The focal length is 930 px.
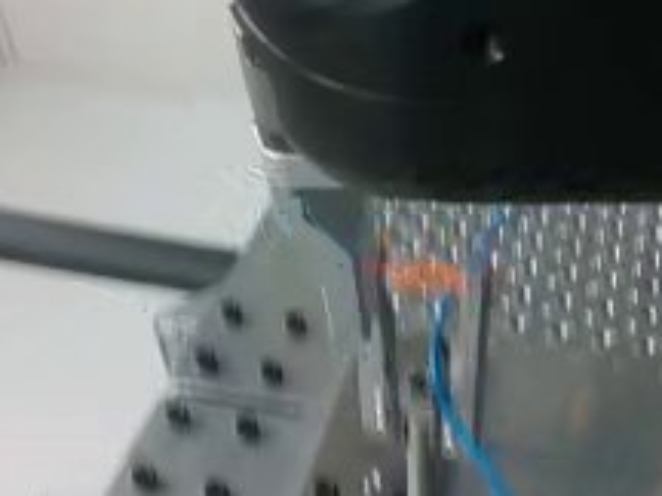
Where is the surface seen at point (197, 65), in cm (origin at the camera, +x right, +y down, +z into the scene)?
(-25.0, -34.8, 183.8)

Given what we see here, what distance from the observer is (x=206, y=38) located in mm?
1790

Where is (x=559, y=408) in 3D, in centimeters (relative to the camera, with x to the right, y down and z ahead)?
(9.7, 6.9, 38.7)

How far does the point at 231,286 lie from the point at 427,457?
215 millimetres

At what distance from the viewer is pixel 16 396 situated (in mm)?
1366

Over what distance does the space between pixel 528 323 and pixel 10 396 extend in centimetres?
109.3

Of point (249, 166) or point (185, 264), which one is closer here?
point (185, 264)

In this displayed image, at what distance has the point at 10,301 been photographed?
59.13 inches

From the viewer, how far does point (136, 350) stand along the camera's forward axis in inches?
55.65

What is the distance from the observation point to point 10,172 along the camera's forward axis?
5.660 feet

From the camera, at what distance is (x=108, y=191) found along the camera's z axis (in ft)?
5.50

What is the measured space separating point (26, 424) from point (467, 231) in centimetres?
100.5

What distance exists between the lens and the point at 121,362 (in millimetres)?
1396

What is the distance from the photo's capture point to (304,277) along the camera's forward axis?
18.10 inches

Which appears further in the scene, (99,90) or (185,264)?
(99,90)

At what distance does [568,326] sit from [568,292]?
0.02 meters

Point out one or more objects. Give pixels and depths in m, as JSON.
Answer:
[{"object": "clip", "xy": [415, 344], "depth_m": 0.415}]

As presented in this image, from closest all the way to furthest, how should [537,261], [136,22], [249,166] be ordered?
1. [537,261]
2. [249,166]
3. [136,22]
